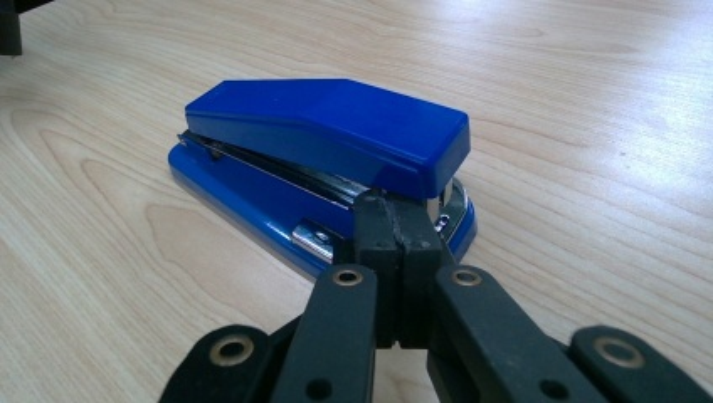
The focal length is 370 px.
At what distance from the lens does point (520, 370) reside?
0.049 meters

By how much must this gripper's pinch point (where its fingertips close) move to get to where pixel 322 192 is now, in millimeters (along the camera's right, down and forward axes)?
(-20, -9, 8)

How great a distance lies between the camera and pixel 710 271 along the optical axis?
0.119 meters

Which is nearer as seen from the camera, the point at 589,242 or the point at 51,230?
the point at 589,242

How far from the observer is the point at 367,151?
8.5 cm

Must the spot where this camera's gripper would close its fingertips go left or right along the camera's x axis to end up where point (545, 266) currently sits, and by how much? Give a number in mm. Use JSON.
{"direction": "right", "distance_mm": 57}

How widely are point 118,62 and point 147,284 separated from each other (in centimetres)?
19.6

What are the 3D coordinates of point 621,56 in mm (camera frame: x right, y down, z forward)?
(148, -81, 203)

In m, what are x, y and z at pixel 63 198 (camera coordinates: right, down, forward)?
(-0.138, -0.001, 0.171)

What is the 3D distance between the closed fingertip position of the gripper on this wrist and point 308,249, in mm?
25

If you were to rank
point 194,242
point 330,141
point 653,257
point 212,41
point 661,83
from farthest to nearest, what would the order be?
point 212,41, point 661,83, point 194,242, point 653,257, point 330,141

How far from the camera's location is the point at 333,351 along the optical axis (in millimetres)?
53

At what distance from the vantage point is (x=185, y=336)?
0.401 ft

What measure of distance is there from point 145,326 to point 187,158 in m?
0.075

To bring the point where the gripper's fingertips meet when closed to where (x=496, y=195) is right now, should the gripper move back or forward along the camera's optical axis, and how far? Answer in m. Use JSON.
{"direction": "forward", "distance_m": 0.035}

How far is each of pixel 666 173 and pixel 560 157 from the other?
3.9 centimetres

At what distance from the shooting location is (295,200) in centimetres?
13.5

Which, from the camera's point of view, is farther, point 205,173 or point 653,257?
point 205,173

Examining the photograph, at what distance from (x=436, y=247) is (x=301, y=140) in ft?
0.149

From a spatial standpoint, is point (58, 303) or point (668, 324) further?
point (58, 303)

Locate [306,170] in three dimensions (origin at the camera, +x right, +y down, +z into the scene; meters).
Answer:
(-0.017, -0.011, 0.131)

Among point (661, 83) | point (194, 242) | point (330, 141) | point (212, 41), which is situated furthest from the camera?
point (212, 41)

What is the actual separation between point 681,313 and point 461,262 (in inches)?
2.65

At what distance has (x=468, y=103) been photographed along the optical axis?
18.8 cm

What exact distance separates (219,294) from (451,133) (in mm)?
98

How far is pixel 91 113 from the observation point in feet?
0.711

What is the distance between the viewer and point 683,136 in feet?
0.520
